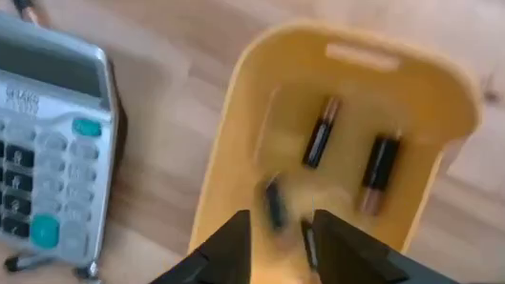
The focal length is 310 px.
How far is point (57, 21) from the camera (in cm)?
20.1
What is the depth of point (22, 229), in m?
0.20
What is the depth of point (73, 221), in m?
0.20
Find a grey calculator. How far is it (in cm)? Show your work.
Pixel: (31, 99)
Opposite edges: (31, 25), (31, 253)
Size in the image = 253 - 25 = 228 px
Real size ~ 14.3 cm
Distance from the camera = focal length * real size / size in the image = 310 * 14.3 / 228 = 19.4 cm
